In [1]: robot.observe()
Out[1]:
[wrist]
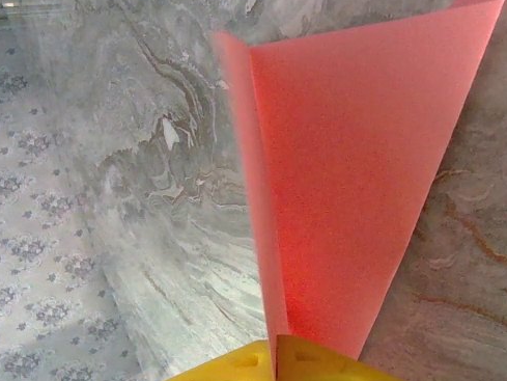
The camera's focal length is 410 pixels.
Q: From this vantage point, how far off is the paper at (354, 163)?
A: 10.6 centimeters
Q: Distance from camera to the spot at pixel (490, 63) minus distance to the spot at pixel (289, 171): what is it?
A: -4.5 centimeters
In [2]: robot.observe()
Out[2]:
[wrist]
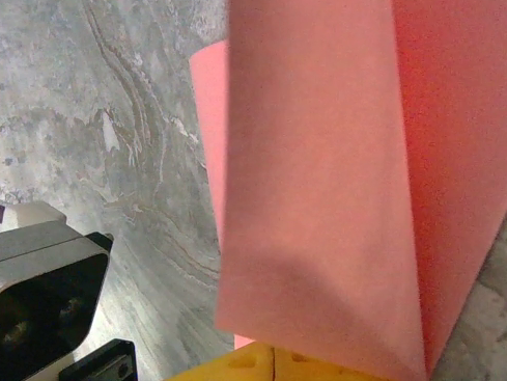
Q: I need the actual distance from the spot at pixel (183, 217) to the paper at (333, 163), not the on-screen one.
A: 8.1 centimeters
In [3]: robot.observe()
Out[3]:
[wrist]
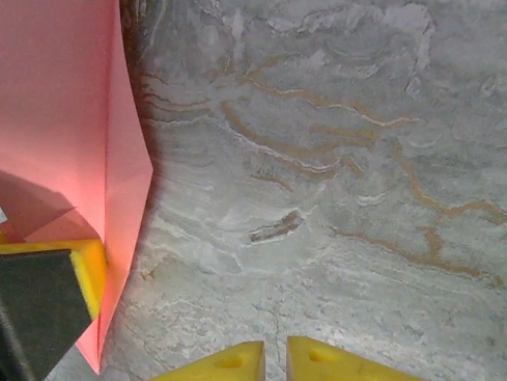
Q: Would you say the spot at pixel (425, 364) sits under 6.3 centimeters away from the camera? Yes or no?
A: No
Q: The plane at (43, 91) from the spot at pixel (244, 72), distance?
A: 9.8 centimeters
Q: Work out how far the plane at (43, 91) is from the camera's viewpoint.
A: 18.3 centimeters
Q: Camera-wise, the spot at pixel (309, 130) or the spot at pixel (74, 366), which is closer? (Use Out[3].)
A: The spot at pixel (309, 130)
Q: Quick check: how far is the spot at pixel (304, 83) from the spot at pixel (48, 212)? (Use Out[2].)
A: 11.8 centimeters
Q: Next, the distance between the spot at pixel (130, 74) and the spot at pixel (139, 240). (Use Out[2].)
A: 7.4 centimeters
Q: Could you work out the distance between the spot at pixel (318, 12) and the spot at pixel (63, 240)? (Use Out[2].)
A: 10.8 centimeters
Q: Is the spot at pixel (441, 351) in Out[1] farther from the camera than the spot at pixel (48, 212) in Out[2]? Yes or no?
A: No
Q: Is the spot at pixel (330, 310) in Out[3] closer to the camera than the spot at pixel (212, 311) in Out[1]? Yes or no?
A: Yes
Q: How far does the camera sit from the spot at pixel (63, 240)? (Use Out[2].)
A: 13.0 centimeters
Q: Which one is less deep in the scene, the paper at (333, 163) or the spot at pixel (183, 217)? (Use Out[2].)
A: The paper at (333, 163)
